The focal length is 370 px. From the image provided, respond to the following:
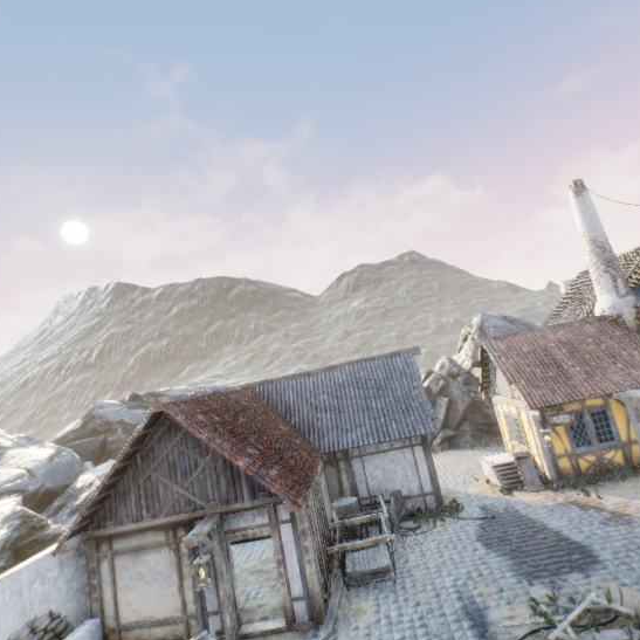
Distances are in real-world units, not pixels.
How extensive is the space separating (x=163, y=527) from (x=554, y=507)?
12.2m

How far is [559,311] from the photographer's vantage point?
2278 cm

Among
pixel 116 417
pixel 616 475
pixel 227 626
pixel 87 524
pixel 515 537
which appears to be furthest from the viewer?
pixel 116 417

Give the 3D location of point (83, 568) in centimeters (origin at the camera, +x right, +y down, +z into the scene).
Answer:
(-624, 657, 1010)

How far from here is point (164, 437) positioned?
32.5ft

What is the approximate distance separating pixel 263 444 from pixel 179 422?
251 cm

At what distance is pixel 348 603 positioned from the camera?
9883mm

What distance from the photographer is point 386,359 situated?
54.1 ft

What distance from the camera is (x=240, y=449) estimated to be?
31.5 ft

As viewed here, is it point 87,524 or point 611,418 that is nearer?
point 87,524

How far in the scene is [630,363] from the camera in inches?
585

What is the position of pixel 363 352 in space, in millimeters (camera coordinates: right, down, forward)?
(8743, 6829, 76098)

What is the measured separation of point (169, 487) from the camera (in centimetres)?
974

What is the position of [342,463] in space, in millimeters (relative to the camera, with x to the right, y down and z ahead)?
(861, 5639, 14776)

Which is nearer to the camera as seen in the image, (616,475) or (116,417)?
(616,475)

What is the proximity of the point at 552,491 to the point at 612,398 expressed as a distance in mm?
4271

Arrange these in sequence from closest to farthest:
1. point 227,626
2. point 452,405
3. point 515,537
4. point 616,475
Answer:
point 227,626 < point 515,537 < point 616,475 < point 452,405

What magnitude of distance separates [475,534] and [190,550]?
8534mm

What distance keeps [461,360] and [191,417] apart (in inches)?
782

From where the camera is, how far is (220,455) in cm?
968

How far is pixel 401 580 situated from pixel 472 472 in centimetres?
877

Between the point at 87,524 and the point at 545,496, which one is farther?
the point at 545,496

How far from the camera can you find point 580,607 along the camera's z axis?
7.81 metres
